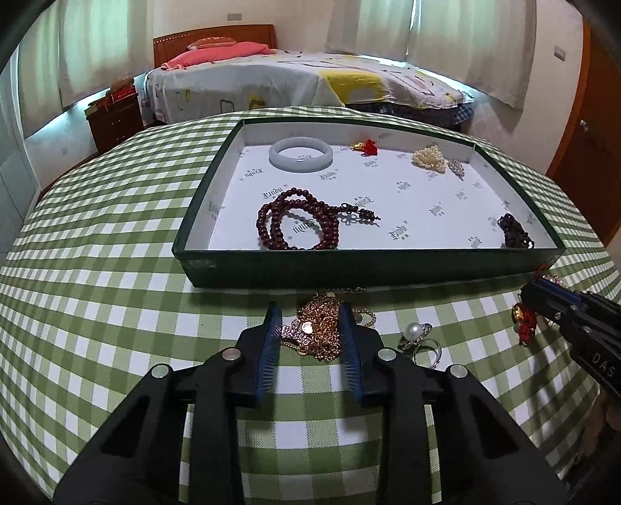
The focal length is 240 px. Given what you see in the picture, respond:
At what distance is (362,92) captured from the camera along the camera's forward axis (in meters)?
0.492

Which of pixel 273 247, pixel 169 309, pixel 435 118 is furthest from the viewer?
pixel 435 118

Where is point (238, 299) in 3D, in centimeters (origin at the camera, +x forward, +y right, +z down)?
(13.4, -4.2, 2.8)

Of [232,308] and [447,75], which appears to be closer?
[232,308]

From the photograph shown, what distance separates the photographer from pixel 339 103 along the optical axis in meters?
0.447

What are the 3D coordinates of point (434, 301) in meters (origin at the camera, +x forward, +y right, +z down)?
(0.139, 0.080, 0.033)

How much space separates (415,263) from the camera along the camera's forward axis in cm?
12.5

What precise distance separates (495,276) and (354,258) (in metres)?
0.132

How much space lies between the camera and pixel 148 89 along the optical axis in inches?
49.64

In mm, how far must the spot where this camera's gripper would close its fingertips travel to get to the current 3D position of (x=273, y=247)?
50

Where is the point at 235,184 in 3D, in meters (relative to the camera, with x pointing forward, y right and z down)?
(0.209, -0.070, -0.062)

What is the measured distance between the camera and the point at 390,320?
130 mm

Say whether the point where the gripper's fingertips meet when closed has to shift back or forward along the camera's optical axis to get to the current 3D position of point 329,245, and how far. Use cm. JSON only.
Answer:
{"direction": "forward", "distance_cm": 2.5}

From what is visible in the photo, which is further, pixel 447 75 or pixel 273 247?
pixel 447 75

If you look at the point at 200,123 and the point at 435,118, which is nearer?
the point at 200,123

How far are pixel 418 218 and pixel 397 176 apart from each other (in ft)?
0.224

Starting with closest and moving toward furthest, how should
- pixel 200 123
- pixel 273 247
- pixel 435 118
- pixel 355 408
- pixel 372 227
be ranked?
pixel 355 408, pixel 273 247, pixel 372 227, pixel 200 123, pixel 435 118

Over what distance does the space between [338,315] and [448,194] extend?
191 mm

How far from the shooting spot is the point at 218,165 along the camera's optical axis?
0.598ft

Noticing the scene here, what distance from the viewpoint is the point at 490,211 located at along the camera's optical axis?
213 millimetres

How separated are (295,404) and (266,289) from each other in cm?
6.8

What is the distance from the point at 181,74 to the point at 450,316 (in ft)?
4.621

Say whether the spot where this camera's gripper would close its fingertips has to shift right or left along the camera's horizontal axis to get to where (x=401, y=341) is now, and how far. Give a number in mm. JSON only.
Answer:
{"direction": "right", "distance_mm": 51}

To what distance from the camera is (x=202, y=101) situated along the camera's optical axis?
0.767m

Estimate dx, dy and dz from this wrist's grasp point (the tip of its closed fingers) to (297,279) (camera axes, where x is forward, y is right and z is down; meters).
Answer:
(0.002, -0.007, -0.019)

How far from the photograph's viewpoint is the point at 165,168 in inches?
9.32

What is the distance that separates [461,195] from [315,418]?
25.7 cm
